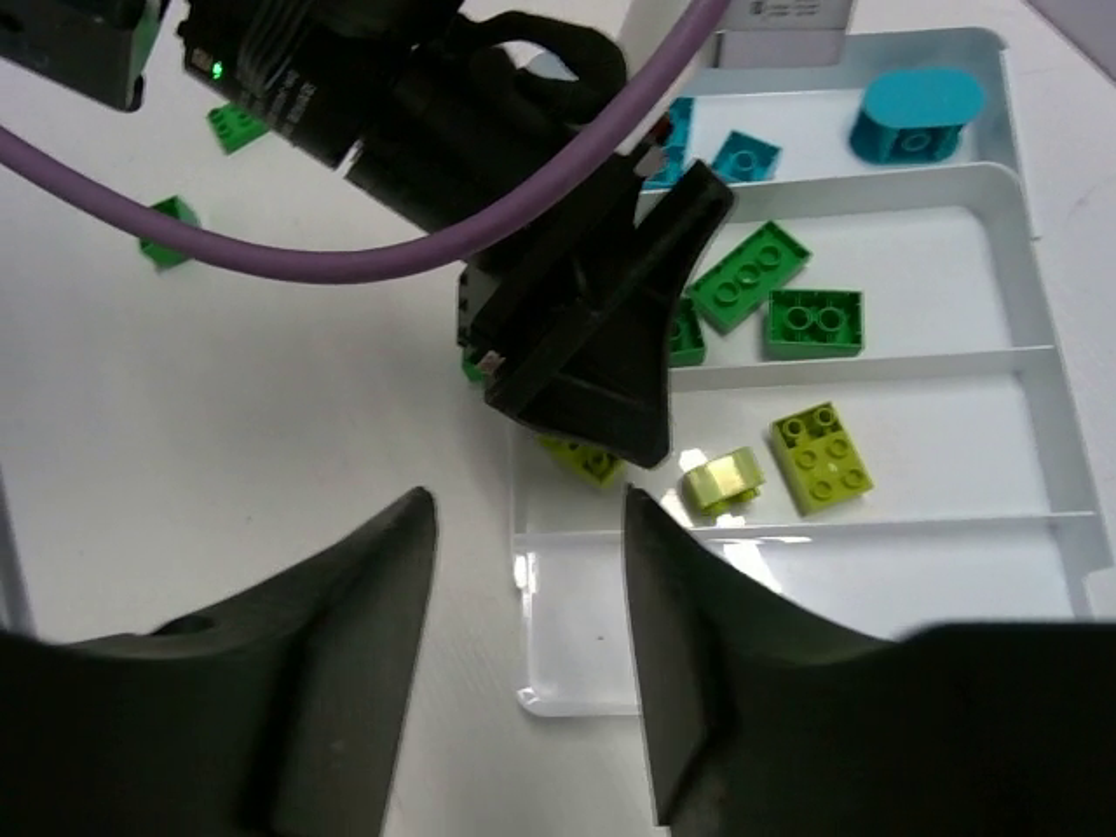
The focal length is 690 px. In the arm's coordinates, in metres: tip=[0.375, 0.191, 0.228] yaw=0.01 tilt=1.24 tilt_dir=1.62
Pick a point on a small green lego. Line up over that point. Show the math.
Small green lego: at (722, 483)
Where the gripper would land: (587, 604)
Error right in the picture ≈ 0.066 m
Error up in the picture ≈ 0.051 m
Picture right, in the arm's axes = (cos(yaw), sin(yaw)) = (cos(0.01), sin(0.01)) = (1.000, 0.010)
Picture up, in the arm's axes = (-sin(yaw), cos(yaw)) = (-0.010, 1.000)
Move = error right × picture right + error up × picture up = 0.066 × (1.000, 0.010) + 0.051 × (-0.010, 1.000) = (0.065, 0.052) m
Target = tip + move = (0.375, 0.191) + (0.065, 0.052) = (0.440, 0.243) m
Distance to move = √(0.065² + 0.052²) = 0.083 m
Lined up already (within 0.02 m)? 0.083 ≥ 0.02, so no
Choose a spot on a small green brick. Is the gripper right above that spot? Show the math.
Small green brick: at (811, 323)
Where the gripper would land: (587, 604)
Error right in the picture ≈ 0.119 m
Error up in the picture ≈ 0.141 m
Picture right, in the arm's axes = (cos(yaw), sin(yaw)) = (cos(0.01), sin(0.01)) = (1.000, 0.010)
Picture up, in the arm's axes = (-sin(yaw), cos(yaw)) = (-0.010, 1.000)
Move = error right × picture right + error up × picture up = 0.119 × (1.000, 0.010) + 0.141 × (-0.010, 1.000) = (0.118, 0.142) m
Target = tip + move = (0.375, 0.191) + (0.118, 0.142) = (0.493, 0.333) m
Distance to move = √(0.118² + 0.142²) = 0.185 m
Lined up (within 0.02 m)? 0.185 ≥ 0.02, so no
